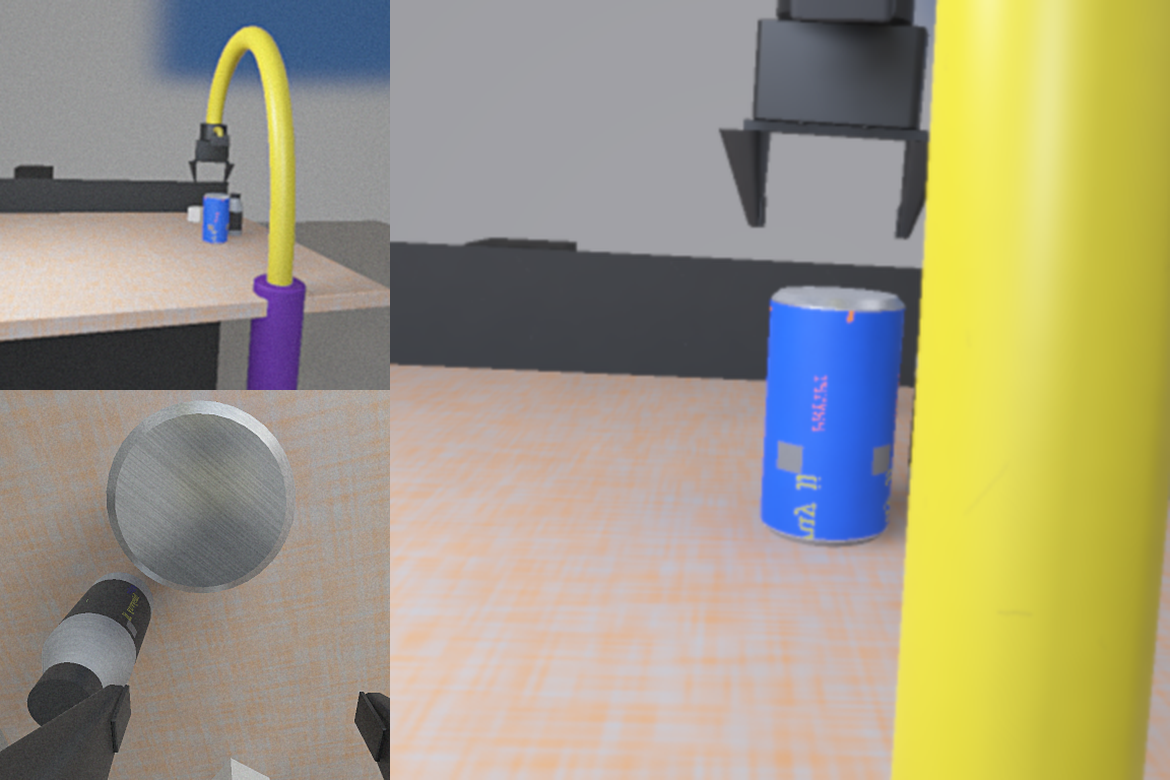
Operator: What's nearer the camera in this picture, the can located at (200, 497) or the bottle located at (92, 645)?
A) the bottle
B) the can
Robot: B
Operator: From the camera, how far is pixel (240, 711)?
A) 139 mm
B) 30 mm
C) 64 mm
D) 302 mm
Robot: D
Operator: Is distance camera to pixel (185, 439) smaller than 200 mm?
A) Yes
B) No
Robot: A
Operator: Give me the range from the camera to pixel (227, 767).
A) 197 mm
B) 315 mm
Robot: B
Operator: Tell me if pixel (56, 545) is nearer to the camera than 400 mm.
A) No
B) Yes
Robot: B
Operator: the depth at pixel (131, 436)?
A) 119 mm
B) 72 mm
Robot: A
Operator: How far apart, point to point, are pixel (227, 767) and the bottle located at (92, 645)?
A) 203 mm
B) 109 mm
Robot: A
